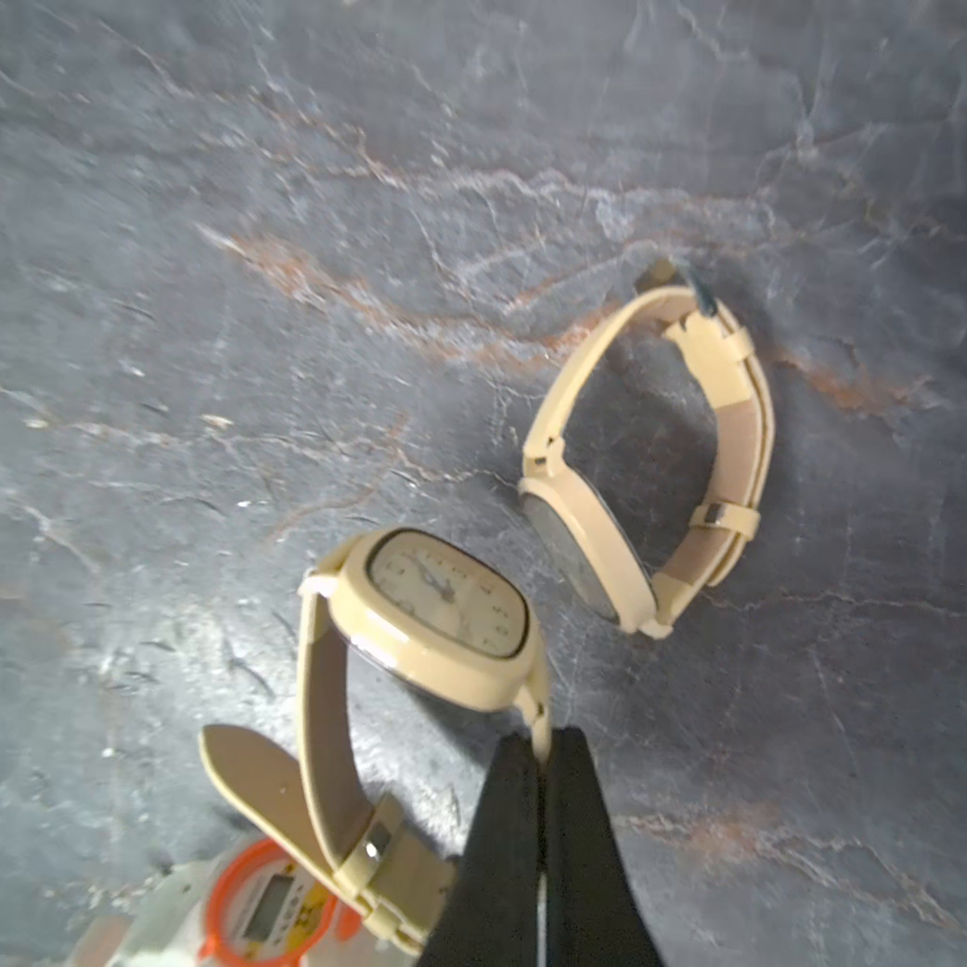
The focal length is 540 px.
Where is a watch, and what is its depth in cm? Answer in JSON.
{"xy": [571, 518], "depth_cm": 9.4}
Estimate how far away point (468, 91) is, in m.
0.131
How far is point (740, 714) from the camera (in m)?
0.124
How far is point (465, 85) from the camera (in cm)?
13.1
